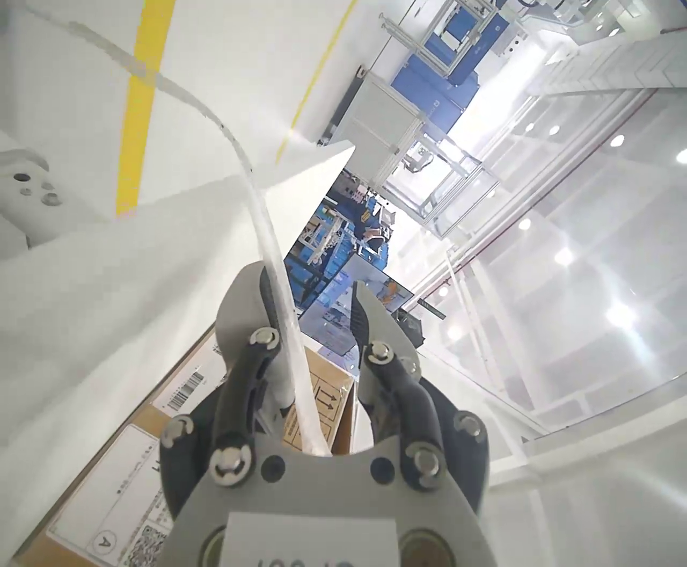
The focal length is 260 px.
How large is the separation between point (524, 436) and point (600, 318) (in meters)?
3.184

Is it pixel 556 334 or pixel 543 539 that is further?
pixel 556 334

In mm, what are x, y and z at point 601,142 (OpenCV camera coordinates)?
(8519, -4540, 7153)

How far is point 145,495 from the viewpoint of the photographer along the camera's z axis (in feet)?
0.530

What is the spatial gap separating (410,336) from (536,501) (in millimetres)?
4031

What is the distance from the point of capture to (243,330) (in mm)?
100

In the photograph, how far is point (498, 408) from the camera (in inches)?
169.48

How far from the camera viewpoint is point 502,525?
4.409 meters

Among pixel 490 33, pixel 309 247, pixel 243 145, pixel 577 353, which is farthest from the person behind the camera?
pixel 577 353

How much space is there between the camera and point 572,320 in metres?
5.575

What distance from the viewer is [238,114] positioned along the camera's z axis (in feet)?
3.929

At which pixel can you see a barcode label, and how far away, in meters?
(184, 386), 0.210 meters

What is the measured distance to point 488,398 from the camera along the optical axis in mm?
4338

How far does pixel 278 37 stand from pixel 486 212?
10954 mm

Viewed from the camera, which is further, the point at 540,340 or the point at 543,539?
the point at 540,340

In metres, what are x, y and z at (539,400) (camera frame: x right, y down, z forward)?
(4.516, 2.400, 5.207)

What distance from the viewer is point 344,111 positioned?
9.971 ft

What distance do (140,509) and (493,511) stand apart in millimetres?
7086

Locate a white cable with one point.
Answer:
[257, 213]

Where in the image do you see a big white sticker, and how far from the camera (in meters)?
[118, 484], 0.158 meters
